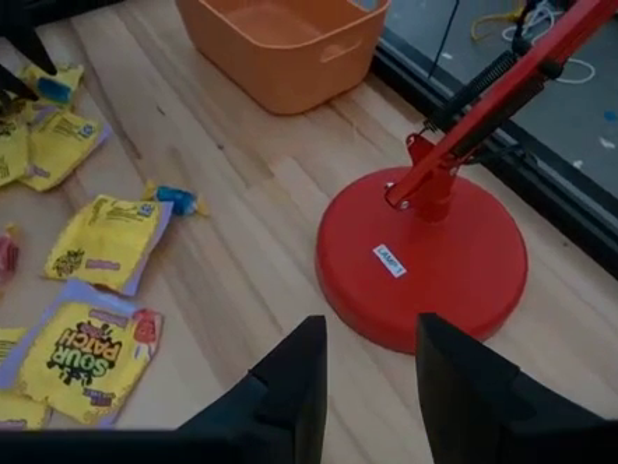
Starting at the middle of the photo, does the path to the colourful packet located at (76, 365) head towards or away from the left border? towards
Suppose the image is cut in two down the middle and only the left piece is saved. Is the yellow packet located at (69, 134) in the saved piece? yes
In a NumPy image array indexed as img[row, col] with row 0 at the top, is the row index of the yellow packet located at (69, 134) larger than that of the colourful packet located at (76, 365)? no
